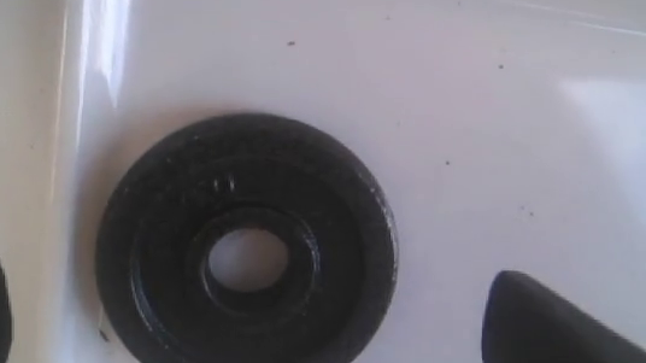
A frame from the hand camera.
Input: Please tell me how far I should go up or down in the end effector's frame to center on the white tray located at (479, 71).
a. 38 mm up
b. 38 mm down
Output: a
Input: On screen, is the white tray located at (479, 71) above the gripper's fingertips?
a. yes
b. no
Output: a
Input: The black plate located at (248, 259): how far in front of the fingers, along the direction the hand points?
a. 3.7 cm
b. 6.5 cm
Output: b
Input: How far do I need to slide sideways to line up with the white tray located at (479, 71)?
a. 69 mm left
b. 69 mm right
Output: b
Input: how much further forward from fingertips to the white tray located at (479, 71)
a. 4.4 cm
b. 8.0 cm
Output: b
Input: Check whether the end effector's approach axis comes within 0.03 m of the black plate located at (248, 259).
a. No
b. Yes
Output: b
